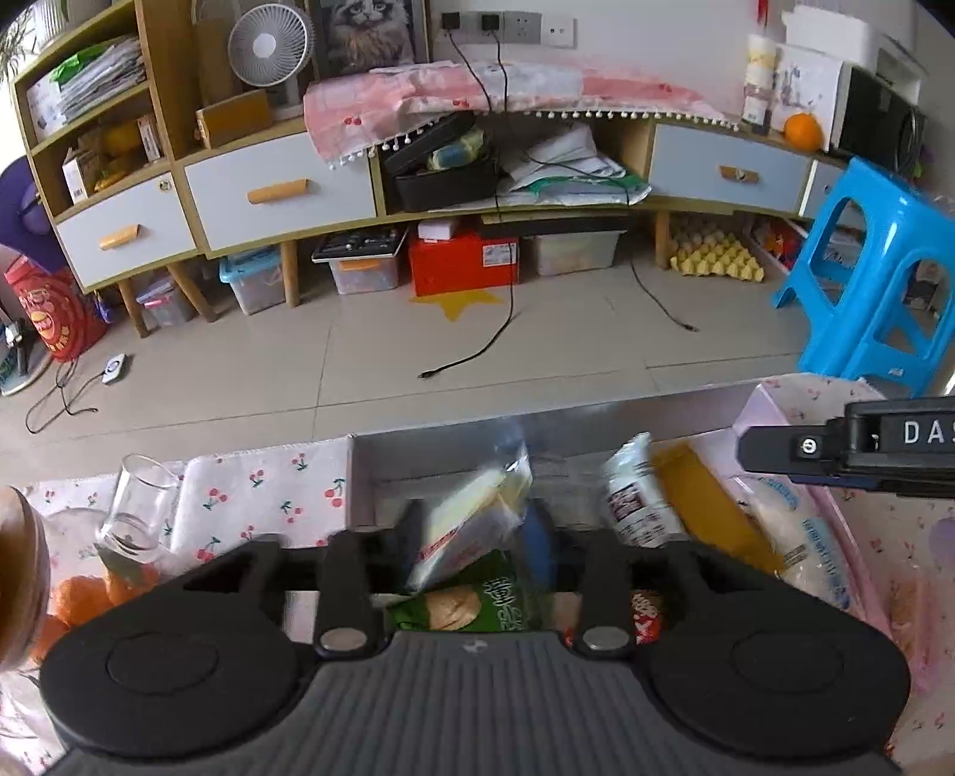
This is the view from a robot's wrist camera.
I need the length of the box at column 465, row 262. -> 219 mm
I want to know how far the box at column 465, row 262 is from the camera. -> 878 mm
